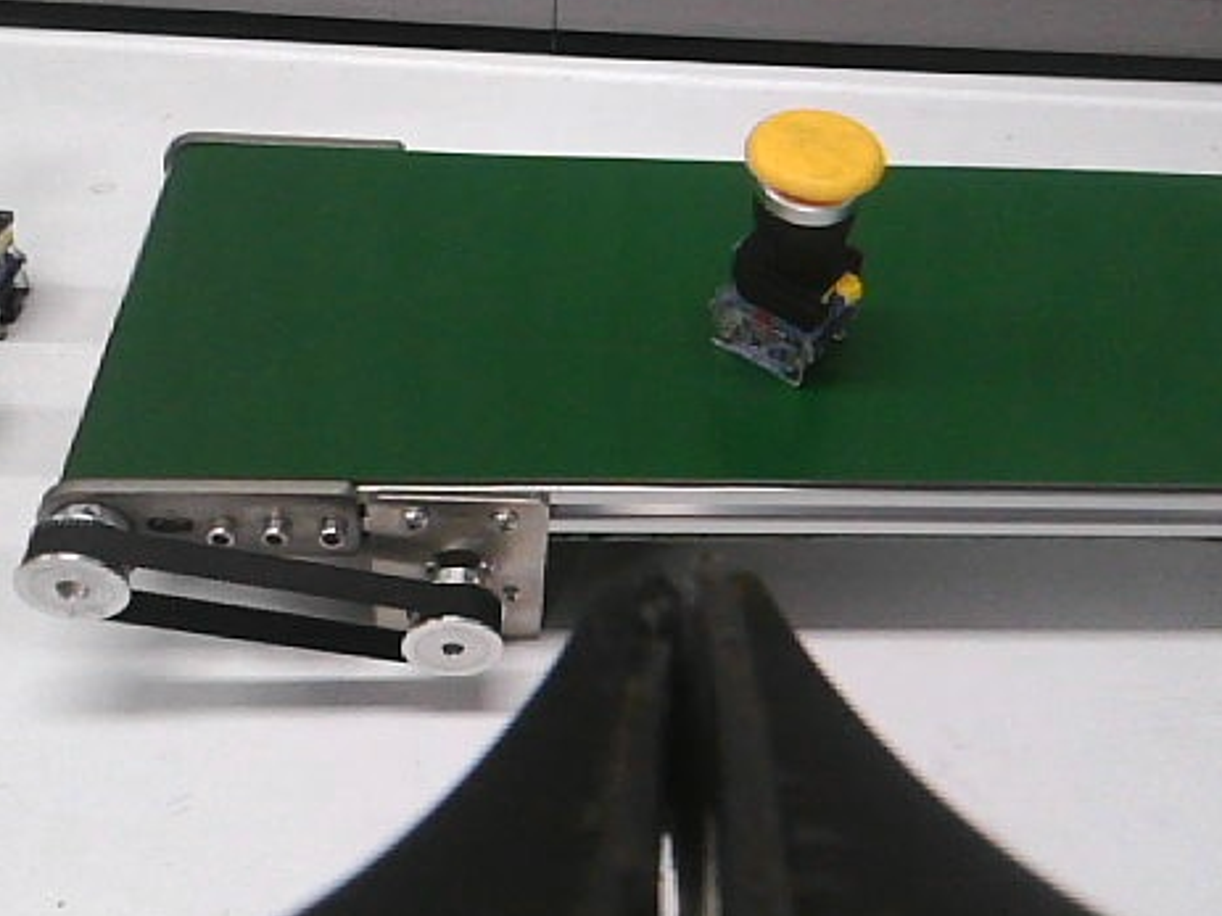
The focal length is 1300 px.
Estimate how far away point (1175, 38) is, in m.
0.65
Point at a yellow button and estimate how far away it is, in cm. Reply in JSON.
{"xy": [816, 157], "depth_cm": 35.6}
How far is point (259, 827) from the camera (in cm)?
35.3
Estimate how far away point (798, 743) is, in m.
0.08
